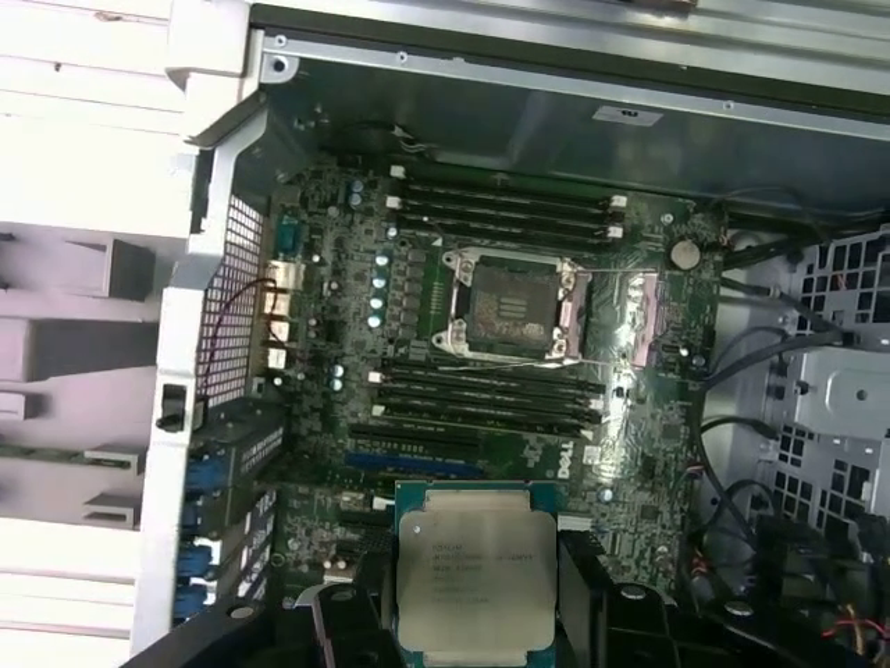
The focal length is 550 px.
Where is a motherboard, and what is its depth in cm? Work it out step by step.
Pixel: (477, 323)
Edge pixels: (269, 380), (689, 393)
Size in pixels = √((689 − 269)² + (393 − 380)²) = 420 px
True size ≈ 29.0 cm
Depth = focal length × true size / size in pixels = 550 × 29.0 / 420 = 38.0 cm
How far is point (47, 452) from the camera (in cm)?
38.0
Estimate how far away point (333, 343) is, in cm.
37.7
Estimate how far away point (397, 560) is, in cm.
14.3
